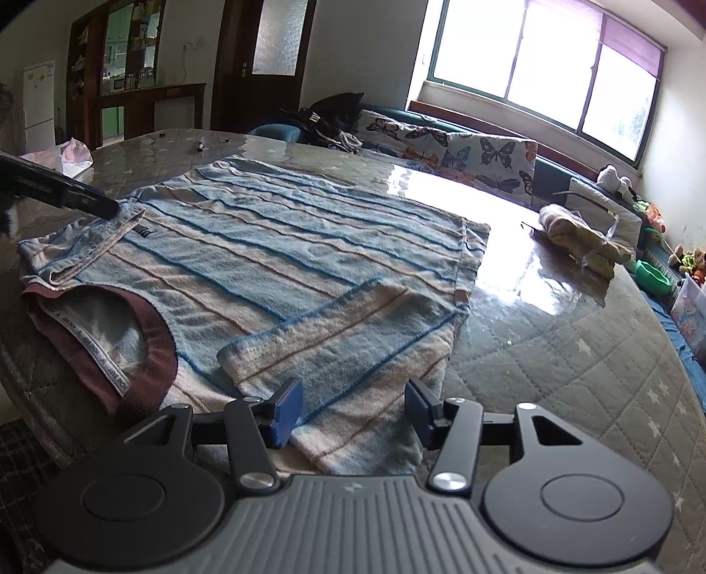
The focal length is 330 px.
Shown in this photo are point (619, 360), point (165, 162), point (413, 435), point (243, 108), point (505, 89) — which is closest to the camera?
point (413, 435)

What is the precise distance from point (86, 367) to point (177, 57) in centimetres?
336.0

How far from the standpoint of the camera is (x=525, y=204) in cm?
171.4

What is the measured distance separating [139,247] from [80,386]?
15.5 cm

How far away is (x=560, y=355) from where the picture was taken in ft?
0.79

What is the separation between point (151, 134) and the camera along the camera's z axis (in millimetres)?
687

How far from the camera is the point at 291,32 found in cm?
204.4

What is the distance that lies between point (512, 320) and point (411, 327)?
11.5 cm

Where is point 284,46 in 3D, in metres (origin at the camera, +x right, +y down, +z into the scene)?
(-0.585, -2.243, 2.139)

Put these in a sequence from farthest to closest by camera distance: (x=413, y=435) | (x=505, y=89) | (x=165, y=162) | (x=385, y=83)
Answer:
(x=505, y=89), (x=385, y=83), (x=165, y=162), (x=413, y=435)

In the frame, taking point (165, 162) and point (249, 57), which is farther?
point (249, 57)

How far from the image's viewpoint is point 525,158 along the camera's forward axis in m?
1.63

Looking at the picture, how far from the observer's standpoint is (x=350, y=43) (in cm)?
173.9

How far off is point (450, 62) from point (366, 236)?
286.6cm

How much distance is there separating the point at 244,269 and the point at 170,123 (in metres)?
3.25

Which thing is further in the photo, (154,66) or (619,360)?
(154,66)

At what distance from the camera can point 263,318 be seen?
8.38 inches

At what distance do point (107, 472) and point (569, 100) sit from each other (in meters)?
3.25

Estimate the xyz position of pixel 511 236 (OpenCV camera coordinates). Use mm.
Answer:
(235, -103, 440)

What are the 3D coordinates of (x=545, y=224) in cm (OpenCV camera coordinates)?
(32.8, -13.7, 47.8)

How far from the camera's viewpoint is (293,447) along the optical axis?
143 millimetres

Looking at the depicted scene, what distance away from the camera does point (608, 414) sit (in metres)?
0.19

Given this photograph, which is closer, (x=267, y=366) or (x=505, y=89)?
(x=267, y=366)
